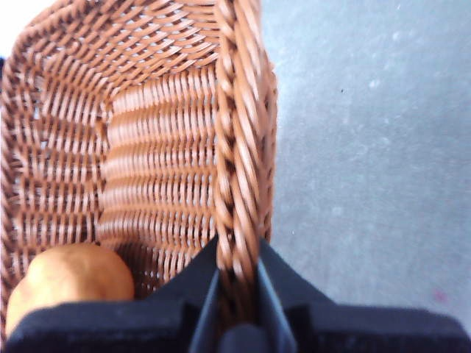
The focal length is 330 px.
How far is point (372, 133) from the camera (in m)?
0.40
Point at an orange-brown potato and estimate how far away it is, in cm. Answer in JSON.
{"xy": [70, 279], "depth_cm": 16.5}
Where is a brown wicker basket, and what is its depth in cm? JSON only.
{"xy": [148, 169], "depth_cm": 20.5}
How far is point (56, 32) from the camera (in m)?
0.19
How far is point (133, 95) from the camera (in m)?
0.23
